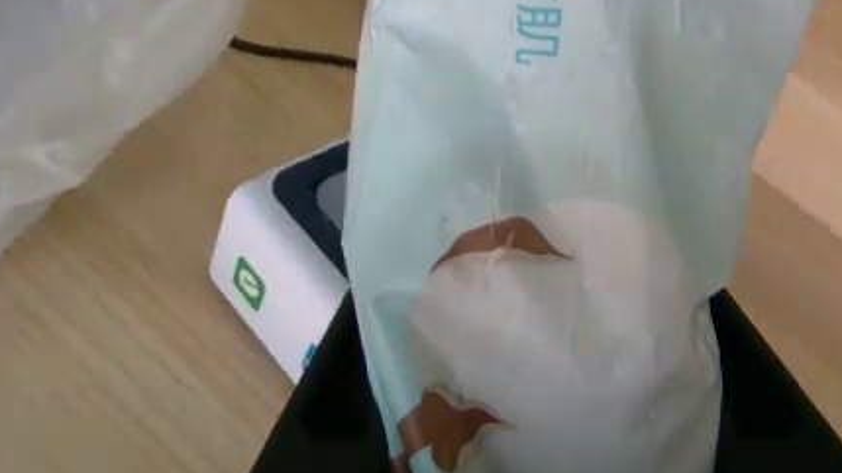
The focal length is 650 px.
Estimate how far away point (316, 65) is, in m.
0.406
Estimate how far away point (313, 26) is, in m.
0.431
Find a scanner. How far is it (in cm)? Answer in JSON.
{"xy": [281, 252], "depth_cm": 23.6}
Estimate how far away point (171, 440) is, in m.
0.239
